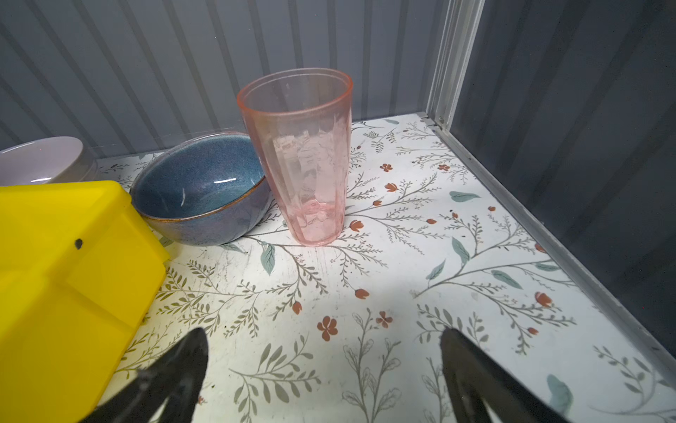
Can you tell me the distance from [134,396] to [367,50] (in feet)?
1.50

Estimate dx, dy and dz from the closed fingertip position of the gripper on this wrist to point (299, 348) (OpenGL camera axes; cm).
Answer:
(-2.0, -5.2, -8.7)

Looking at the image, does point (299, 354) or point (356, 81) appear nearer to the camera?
point (299, 354)

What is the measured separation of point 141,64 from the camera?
36.9 cm

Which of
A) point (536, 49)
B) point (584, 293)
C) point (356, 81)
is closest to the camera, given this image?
point (584, 293)

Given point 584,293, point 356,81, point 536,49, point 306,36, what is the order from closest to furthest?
1. point 584,293
2. point 536,49
3. point 306,36
4. point 356,81

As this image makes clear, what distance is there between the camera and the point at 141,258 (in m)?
0.20

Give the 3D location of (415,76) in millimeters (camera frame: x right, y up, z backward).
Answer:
(165, 222, -433)

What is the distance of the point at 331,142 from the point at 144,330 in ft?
0.71

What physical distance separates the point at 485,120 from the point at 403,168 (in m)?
0.17

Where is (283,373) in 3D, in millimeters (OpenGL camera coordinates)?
(-31, -113, -172)

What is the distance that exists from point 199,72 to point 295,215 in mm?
327

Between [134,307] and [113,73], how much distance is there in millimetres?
368

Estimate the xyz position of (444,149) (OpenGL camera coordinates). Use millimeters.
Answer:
(172, 77, -344)

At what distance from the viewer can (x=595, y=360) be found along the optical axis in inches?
6.35

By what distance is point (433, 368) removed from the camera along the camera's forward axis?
16.6 cm

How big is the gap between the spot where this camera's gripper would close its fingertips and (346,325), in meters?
0.11

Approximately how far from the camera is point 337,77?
0.603ft

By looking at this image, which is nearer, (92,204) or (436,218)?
(92,204)

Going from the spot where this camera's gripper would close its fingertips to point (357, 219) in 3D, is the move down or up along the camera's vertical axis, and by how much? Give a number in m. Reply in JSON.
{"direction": "up", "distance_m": 0.037}

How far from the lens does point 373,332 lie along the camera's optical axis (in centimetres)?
18.5

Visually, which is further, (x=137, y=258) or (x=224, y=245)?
(x=224, y=245)

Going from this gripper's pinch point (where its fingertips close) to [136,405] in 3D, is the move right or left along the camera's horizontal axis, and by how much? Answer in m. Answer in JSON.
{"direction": "left", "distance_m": 0.047}

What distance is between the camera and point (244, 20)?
35.0cm

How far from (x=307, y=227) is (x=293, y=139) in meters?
0.09

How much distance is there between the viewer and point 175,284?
232 mm

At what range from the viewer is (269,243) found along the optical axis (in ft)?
0.84
